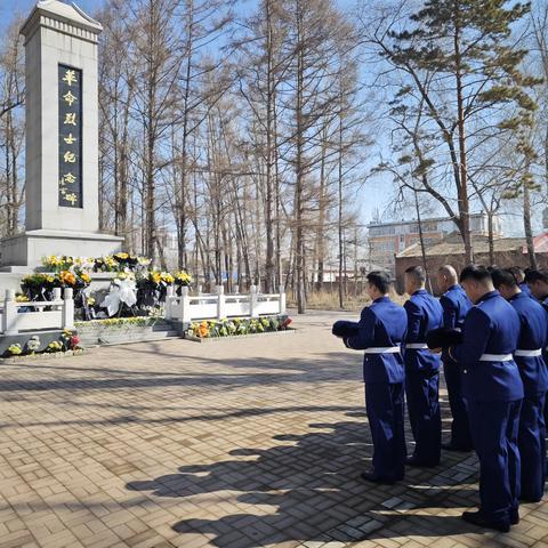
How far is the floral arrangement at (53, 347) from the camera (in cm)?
1019.5
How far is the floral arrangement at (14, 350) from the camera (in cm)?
963.3
